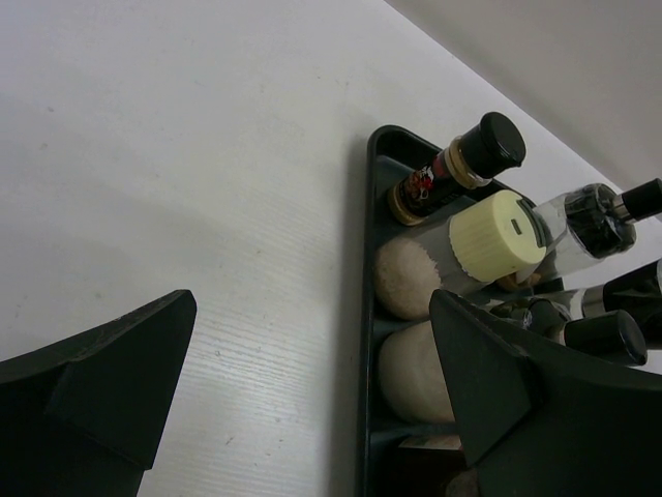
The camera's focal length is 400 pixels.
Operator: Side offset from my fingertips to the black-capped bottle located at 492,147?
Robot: 11.4 cm to the right
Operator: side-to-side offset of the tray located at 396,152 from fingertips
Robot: 7.0 cm to the right
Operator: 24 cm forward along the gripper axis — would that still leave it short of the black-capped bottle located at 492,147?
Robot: no
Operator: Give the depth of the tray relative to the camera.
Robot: 35.7 cm
